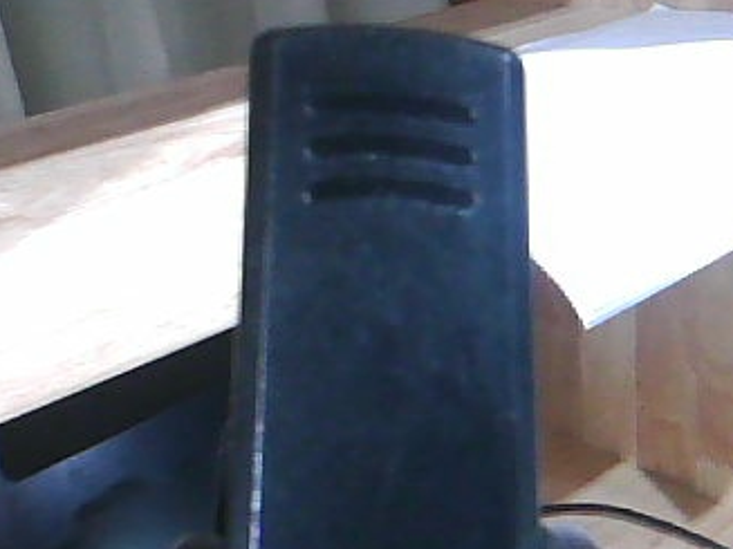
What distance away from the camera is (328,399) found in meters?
0.107

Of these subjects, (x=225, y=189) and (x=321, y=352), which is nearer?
(x=321, y=352)

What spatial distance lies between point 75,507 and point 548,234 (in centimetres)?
37.0

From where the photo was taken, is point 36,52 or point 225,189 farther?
point 36,52

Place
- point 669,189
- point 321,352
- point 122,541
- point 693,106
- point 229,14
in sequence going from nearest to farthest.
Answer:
point 321,352
point 669,189
point 693,106
point 122,541
point 229,14

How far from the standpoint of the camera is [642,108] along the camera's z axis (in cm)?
49.8

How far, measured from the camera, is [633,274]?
39.7cm

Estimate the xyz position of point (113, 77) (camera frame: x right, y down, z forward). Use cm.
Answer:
(-16.1, -12.5, 71.1)

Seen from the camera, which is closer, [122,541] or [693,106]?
[693,106]

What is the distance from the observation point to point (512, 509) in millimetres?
102

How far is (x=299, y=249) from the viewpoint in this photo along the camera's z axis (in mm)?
112

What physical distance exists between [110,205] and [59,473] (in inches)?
9.93

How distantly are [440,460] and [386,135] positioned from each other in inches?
1.34

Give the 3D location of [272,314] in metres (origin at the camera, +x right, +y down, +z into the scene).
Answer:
(-0.009, 0.004, 0.110)

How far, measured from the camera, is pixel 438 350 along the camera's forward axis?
108mm

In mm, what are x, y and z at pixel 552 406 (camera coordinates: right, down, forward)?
(151, 108, 895)

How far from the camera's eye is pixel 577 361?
852 mm

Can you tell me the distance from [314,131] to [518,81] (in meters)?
0.023

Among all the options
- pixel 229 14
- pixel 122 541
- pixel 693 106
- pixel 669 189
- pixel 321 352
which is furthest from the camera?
pixel 229 14

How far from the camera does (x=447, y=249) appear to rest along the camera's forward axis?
111 mm

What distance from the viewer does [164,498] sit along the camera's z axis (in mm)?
681

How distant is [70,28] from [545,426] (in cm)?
48.1

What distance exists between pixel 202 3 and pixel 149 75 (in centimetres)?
6.6
